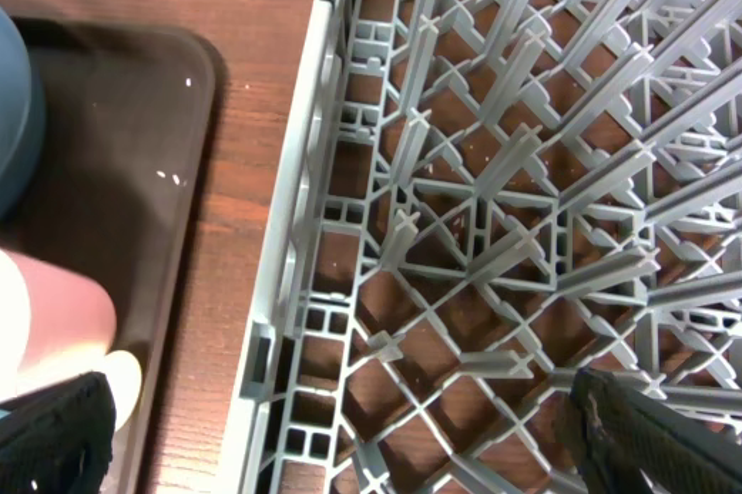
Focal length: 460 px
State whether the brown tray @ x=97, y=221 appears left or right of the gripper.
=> Confirmed: left.
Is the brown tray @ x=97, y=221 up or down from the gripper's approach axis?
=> The gripper should go down.
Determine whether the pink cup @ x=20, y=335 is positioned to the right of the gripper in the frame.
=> no
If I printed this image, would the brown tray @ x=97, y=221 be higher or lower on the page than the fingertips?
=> In the image, the brown tray @ x=97, y=221 appears higher than the fingertips.
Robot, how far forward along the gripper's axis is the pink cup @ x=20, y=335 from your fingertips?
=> Still 3.3 in.
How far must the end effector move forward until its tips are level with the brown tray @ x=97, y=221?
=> That'd be 8.1 in.
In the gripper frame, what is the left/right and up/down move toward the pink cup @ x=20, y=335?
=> You'd move 5.1 in left and 1.7 in down.
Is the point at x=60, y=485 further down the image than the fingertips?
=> Yes.
